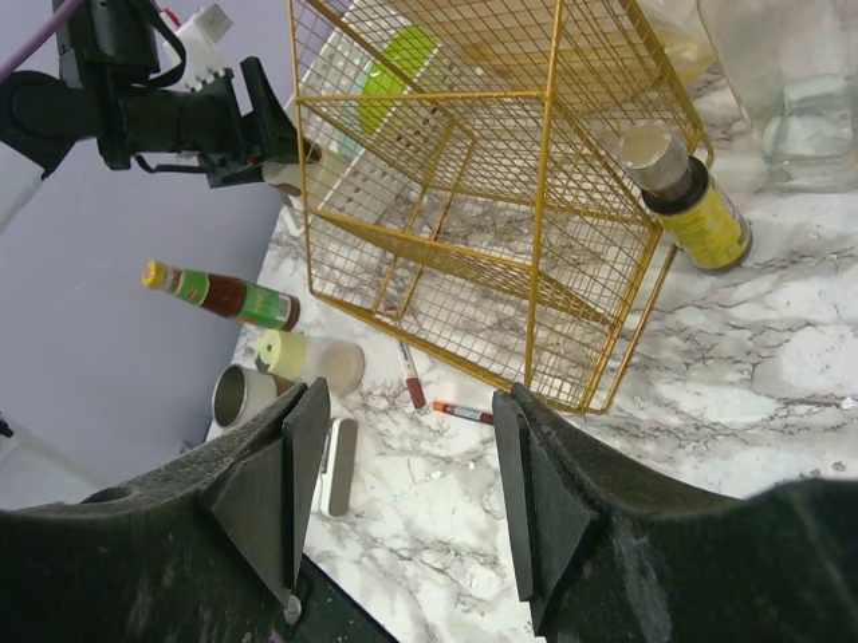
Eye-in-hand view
[INFO] depth of the metal cup: 0.59 m
[INFO] the sauce bottle located at x=231, y=298 size along longest axis: 0.19 m
[INFO] estimated width of the sauce bottle located at x=231, y=298: 0.05 m
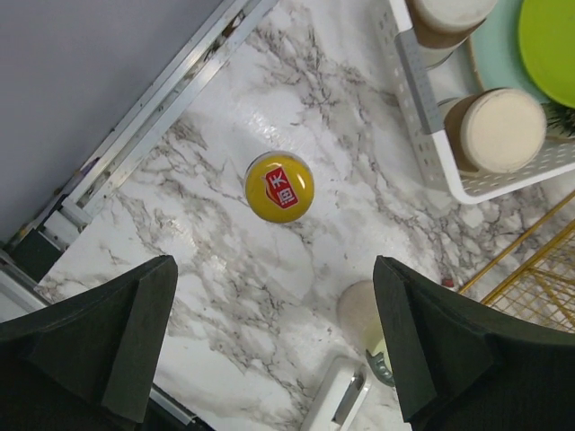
[INFO] depth of the pale lid located at x=504, y=127: 0.27 m
[INFO] estimated width of the pale lid located at x=504, y=127: 0.07 m
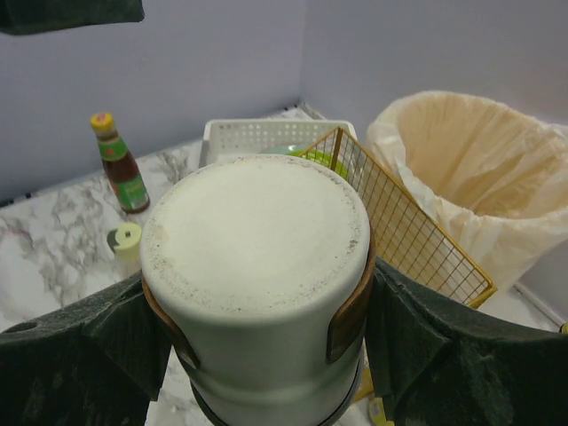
[INFO] depth of the pale lid located at x=259, y=235: 0.09 m
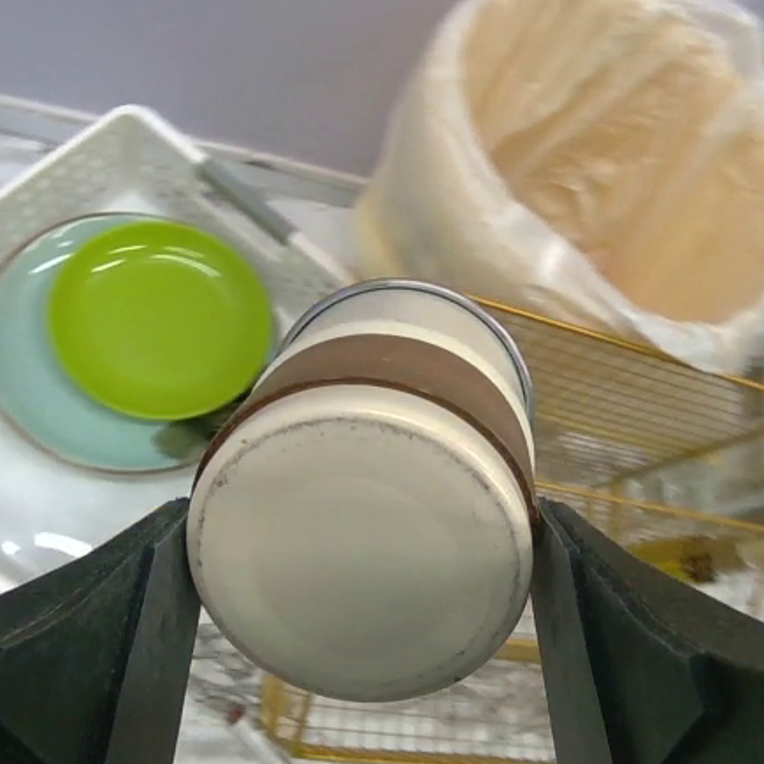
[INFO] depth of the green plate located at x=160, y=315: 0.50 m
